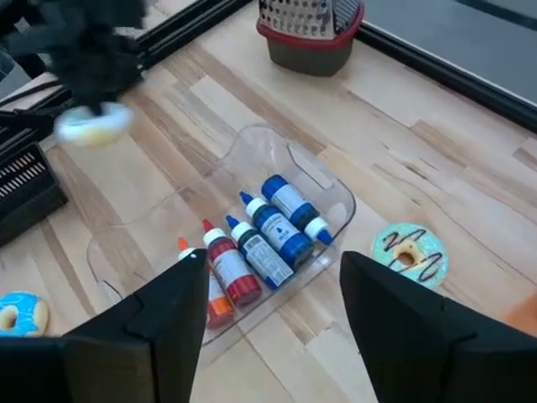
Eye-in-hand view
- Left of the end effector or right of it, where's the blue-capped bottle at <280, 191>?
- right
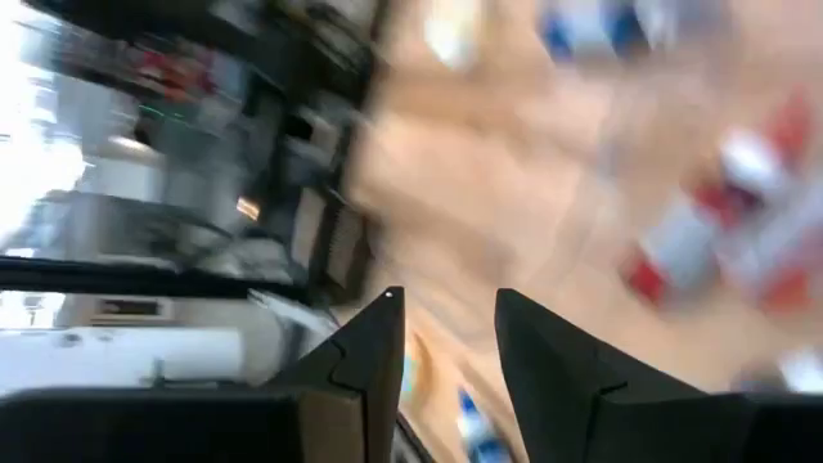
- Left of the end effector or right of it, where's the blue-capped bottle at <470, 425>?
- right
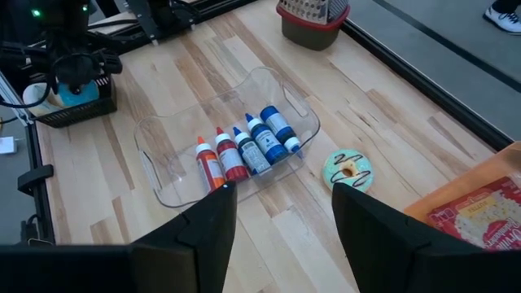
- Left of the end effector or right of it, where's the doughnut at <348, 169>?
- right
